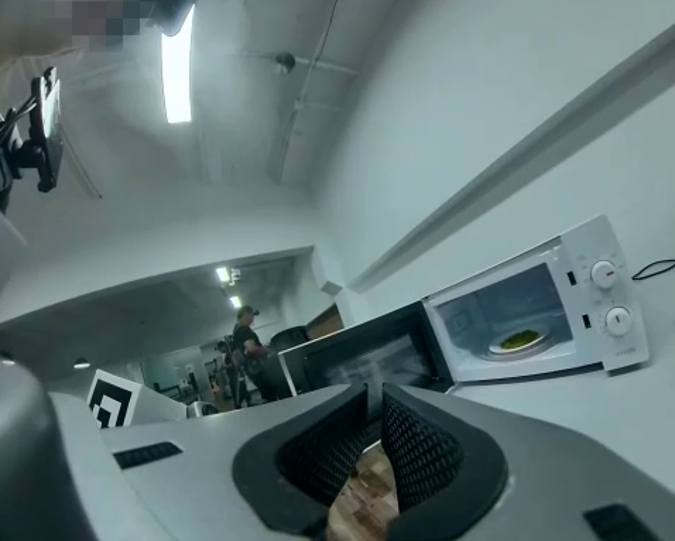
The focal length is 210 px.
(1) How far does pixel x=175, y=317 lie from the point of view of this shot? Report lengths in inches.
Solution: Estimated at 158.9 in.
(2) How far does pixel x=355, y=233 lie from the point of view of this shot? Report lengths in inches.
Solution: Estimated at 83.9 in.
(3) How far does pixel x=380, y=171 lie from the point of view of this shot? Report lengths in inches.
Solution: Estimated at 63.7 in.
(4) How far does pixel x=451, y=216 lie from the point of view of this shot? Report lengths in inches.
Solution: Estimated at 50.0 in.
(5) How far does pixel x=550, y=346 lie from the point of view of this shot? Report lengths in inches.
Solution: Estimated at 11.4 in.
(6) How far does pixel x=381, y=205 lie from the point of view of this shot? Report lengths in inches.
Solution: Estimated at 66.4 in.
